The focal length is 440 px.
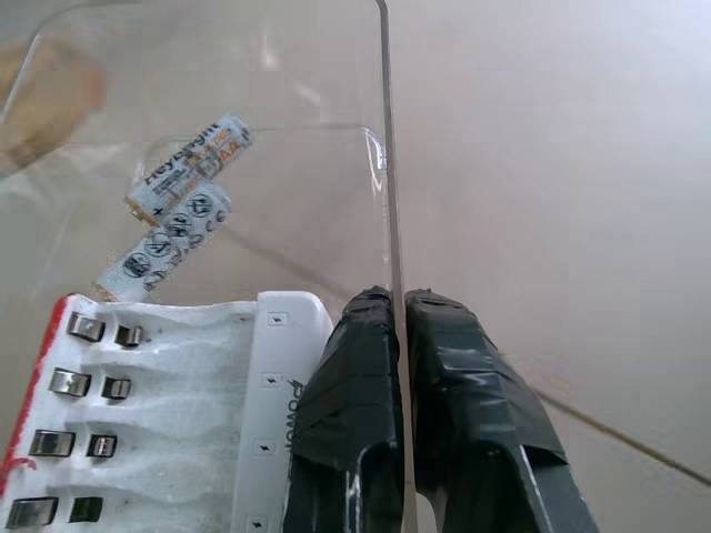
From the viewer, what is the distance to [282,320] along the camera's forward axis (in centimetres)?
9.5

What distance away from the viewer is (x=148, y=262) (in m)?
0.13

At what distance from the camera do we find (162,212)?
13.6 cm

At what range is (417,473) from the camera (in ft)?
0.23

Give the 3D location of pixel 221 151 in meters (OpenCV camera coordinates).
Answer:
(-0.043, -0.039, 0.147)

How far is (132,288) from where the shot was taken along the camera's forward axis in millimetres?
120

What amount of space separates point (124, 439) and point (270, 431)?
0.131 feet

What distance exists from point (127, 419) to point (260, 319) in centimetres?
4.0

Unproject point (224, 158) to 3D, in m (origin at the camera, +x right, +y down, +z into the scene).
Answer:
(-0.043, -0.038, 0.152)

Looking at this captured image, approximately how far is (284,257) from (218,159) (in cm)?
4.6

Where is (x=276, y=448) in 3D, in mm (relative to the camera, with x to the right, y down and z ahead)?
(-14, 35, 83)

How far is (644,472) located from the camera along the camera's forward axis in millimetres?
133

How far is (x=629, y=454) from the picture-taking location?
0.14m

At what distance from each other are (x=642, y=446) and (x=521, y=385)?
10.4 centimetres

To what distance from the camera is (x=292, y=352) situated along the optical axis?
0.304ft

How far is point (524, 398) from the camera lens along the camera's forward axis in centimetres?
6.4
